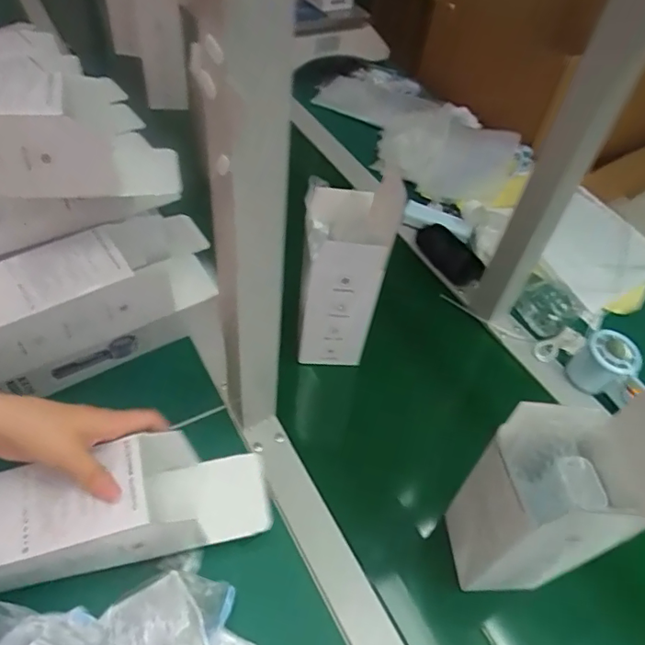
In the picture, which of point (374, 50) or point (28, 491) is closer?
point (28, 491)

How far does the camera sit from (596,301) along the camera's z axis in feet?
2.50

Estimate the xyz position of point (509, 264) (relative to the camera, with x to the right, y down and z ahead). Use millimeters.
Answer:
(235, -73, 650)

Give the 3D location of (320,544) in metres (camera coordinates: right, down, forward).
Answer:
(-0.002, 0.208, 0.483)

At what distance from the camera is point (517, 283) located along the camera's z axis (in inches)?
25.86

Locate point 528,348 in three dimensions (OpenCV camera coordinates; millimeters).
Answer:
(264, 33, 660)

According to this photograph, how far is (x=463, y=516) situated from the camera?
450 mm

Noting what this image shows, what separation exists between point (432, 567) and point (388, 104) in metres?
0.83

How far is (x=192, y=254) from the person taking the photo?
1.981 feet

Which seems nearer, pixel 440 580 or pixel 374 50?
pixel 440 580

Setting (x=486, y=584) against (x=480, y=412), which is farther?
(x=480, y=412)

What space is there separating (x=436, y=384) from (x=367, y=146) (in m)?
0.45

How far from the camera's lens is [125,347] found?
0.56m

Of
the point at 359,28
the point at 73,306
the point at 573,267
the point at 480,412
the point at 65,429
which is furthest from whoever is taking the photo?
the point at 359,28

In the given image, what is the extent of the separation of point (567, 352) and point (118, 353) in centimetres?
54.2

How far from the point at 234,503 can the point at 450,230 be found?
0.50 metres

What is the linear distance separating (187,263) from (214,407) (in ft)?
0.56

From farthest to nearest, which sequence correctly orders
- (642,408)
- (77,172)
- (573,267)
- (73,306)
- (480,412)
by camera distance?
(573,267), (480,412), (73,306), (77,172), (642,408)

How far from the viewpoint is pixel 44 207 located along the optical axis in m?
0.48

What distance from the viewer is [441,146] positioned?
0.84m

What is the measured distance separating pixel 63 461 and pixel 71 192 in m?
0.22

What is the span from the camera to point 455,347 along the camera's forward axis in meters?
0.70

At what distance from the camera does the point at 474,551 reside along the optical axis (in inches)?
17.01
